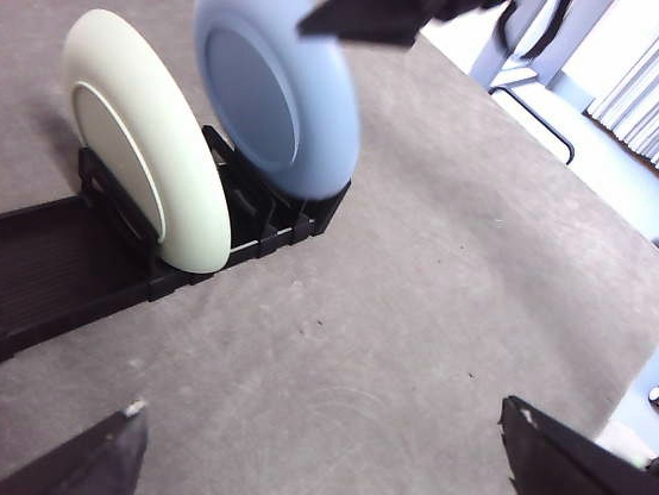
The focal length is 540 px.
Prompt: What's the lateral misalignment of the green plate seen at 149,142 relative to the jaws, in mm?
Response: left: 107 mm

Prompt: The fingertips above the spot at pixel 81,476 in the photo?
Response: yes

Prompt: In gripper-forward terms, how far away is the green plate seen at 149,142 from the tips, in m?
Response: 0.232 m

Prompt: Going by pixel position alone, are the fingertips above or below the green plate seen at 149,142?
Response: below

